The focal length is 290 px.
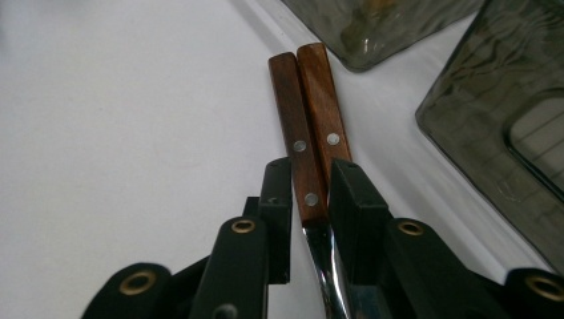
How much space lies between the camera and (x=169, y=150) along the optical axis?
0.152 meters

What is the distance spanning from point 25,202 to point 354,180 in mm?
164

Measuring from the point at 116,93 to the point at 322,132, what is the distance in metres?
0.128

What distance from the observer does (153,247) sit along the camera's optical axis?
0.131 meters

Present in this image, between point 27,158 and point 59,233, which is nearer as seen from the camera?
point 59,233

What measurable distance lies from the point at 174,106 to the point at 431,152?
0.456ft

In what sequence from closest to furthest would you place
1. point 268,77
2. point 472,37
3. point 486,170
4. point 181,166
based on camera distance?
point 472,37 → point 486,170 → point 181,166 → point 268,77

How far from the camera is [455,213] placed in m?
0.128

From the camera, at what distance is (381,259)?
0.233 ft

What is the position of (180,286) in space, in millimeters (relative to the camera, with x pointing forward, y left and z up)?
(61, 21, -27)

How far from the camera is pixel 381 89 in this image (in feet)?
0.521

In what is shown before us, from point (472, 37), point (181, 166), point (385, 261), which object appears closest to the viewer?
point (385, 261)

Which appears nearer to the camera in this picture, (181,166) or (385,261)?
(385,261)

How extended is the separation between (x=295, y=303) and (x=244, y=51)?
5.64 inches

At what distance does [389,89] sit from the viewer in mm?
159

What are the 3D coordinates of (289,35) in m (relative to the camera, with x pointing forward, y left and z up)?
(0.182, -0.005, 0.078)

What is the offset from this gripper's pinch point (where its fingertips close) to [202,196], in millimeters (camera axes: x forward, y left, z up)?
(27, 47, -11)

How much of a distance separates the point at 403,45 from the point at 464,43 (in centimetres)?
6.6

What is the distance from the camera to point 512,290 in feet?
0.176

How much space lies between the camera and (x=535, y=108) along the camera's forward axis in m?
0.091

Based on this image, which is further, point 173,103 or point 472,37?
point 173,103

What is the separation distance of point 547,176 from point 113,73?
0.221m

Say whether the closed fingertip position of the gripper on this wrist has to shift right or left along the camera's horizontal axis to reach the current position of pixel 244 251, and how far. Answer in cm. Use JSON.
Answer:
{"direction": "left", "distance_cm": 1.7}

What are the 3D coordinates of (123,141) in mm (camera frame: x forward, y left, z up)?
(157, 87, 10)

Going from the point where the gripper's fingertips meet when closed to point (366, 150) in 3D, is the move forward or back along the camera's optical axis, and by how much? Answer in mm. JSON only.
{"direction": "forward", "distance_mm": 31}

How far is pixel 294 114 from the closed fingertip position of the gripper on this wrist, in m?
0.041

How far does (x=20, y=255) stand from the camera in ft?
0.441
